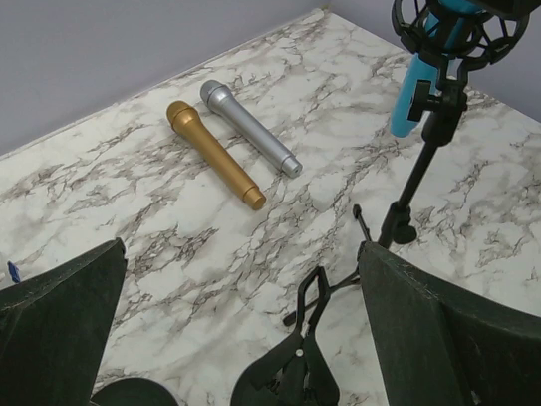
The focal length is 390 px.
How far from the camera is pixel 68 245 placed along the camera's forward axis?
1.674 ft

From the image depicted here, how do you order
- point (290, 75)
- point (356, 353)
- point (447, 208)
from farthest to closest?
point (290, 75)
point (447, 208)
point (356, 353)

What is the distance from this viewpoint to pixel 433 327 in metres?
0.088

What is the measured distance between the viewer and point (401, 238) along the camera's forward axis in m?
0.359

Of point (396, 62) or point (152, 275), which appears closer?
point (152, 275)

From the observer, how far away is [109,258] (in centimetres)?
13.4

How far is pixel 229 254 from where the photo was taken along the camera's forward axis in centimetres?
50.9

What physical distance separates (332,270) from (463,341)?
16.91 inches

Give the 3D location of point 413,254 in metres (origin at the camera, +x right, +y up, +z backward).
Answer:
(0.188, -0.068, -0.518)

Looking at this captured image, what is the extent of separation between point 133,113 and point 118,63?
8.6 centimetres

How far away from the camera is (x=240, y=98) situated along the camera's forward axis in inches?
27.67

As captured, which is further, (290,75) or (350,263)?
(290,75)

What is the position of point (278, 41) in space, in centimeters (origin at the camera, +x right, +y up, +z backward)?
(1.6, 33.9, -81.8)

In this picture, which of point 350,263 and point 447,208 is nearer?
point 350,263

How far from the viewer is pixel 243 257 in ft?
1.664

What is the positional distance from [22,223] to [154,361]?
0.283 meters

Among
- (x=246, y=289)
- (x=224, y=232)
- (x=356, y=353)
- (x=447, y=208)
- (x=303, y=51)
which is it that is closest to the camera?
(x=356, y=353)

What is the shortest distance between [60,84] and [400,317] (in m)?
0.663

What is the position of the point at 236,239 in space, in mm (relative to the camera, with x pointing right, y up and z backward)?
(-46, -49, -523)

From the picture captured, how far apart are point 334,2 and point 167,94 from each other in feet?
1.595

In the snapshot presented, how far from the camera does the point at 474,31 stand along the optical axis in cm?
27.5

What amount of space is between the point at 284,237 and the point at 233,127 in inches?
8.61

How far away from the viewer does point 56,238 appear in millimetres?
516
